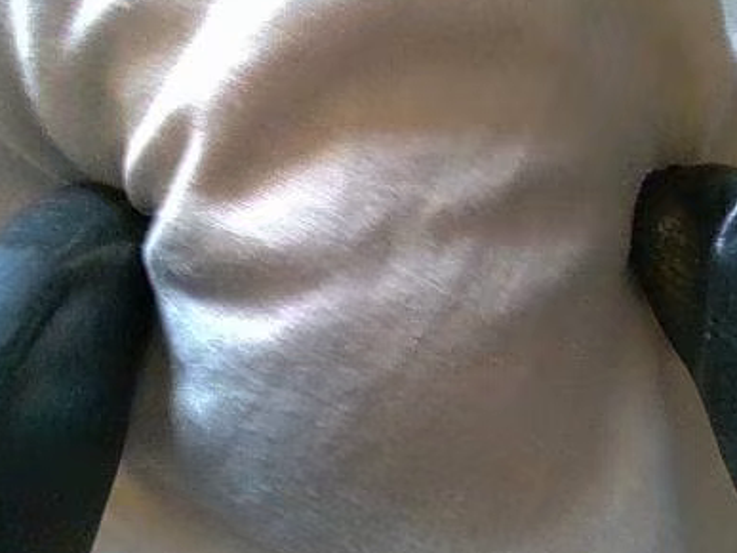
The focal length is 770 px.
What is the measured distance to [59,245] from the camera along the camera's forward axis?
7.1cm

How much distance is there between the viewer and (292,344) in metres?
0.07

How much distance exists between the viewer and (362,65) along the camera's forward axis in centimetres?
7.0

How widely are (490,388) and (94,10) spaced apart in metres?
0.05

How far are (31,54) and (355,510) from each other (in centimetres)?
5.7

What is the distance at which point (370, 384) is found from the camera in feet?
0.24

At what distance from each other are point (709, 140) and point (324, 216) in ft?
0.17

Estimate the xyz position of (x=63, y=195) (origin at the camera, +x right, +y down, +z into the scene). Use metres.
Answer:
(-0.031, -0.008, 0.080)

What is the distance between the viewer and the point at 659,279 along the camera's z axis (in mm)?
84

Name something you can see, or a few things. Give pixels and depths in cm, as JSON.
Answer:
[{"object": "pillow", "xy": [406, 283], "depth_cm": 7.2}]

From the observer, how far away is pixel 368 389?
74 mm

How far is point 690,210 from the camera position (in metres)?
0.08

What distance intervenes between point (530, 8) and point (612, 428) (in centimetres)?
4.8

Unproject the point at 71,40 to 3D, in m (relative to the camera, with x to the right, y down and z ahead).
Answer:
(-0.029, -0.023, 0.077)

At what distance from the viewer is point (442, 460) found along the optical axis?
7.9cm

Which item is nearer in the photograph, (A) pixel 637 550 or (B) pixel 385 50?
(B) pixel 385 50
